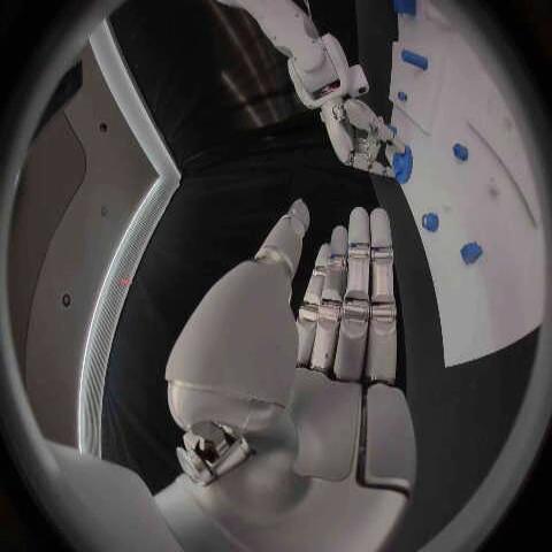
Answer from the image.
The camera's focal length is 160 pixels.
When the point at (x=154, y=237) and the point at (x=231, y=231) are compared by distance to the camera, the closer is the point at (x=231, y=231).
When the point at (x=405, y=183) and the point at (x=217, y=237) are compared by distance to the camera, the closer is the point at (x=405, y=183).
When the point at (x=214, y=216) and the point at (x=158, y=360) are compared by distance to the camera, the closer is the point at (x=158, y=360).
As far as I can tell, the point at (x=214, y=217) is 1078 mm from the camera.
